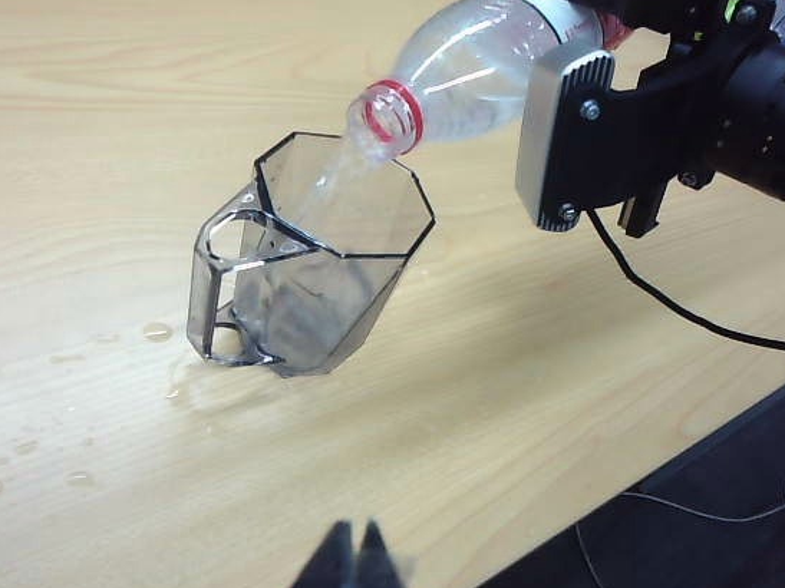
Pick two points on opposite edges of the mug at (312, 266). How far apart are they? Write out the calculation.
Physical size ≈ 8.9 cm
Edges: (218, 210), (383, 309)
Size in the image = √((383 − 218)² + (309 − 210)²) = 192 px
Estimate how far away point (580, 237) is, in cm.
52.5
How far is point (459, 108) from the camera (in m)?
0.296
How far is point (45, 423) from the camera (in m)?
0.277
